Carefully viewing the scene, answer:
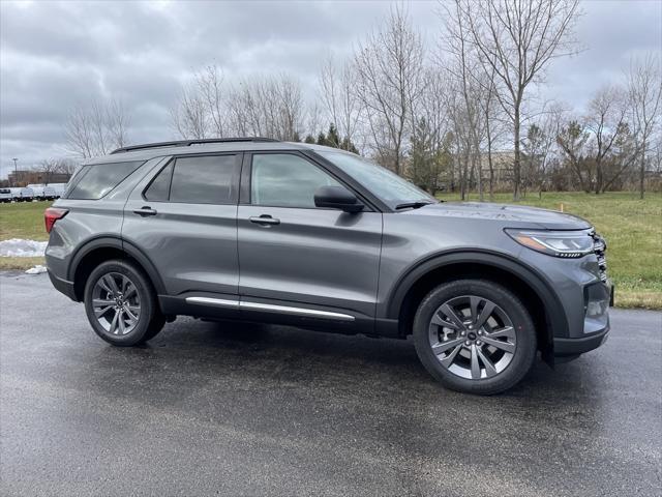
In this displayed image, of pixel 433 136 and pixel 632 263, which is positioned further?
pixel 433 136

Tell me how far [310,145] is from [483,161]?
25633 mm

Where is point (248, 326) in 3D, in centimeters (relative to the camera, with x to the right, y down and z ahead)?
(-90, 86, 500)

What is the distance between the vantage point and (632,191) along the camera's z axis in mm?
44625

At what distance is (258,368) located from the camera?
3840 millimetres

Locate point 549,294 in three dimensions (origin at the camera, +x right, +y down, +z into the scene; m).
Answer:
(1.44, 0.30, 3.00)

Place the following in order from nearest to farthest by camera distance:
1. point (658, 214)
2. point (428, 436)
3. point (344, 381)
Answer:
point (428, 436)
point (344, 381)
point (658, 214)

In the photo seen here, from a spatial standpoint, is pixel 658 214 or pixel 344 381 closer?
pixel 344 381

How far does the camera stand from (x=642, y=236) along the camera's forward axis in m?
12.3

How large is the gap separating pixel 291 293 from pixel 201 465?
56.8 inches

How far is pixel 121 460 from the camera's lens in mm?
2570

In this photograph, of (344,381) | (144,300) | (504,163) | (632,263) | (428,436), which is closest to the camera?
(428,436)

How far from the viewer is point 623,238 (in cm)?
1198

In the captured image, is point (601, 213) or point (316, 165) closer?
point (316, 165)

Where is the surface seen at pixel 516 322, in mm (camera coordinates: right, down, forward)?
(1266, 504, 3113)

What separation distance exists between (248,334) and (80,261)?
1782 millimetres

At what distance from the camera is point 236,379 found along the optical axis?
3.62 meters

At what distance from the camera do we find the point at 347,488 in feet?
7.59

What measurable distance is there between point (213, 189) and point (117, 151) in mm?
1539

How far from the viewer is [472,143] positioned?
21000 millimetres

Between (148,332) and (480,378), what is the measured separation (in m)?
2.97

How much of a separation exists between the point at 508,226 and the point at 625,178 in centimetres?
5213

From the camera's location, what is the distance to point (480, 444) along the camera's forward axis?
268 cm
